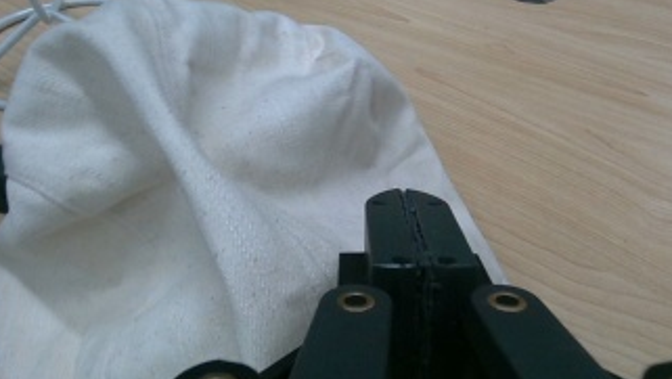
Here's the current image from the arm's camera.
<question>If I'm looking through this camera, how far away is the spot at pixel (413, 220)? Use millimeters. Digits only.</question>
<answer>103</answer>
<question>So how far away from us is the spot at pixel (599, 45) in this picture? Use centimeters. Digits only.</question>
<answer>32.7</answer>
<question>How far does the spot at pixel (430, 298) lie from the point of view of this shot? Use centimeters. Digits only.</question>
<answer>8.0</answer>
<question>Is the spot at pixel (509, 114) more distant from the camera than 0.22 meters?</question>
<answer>Yes</answer>
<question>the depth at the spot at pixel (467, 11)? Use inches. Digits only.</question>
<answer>14.2</answer>
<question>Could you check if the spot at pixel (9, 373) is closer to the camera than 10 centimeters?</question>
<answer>No</answer>
